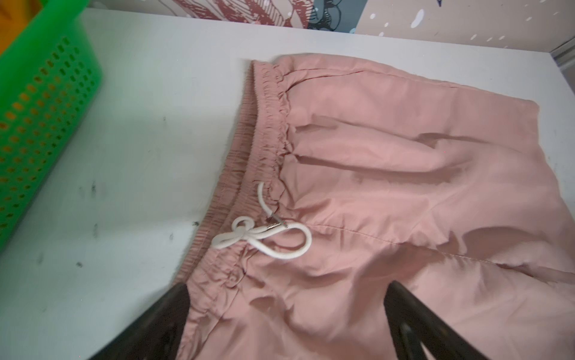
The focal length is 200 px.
Question: distance camera the point at (319, 289)
Measure in millimeters. Roughly is fine.
Answer: It's 200mm away.

Question: Tell me how far into the scene the point at (85, 94) sits, measured from the camera. Measure in millimeters. Roughly is fine.
Answer: Close to 194mm.

Question: nearer the camera? the point at (59, 164) or the point at (179, 59)
Answer: The point at (59, 164) is nearer the lens.

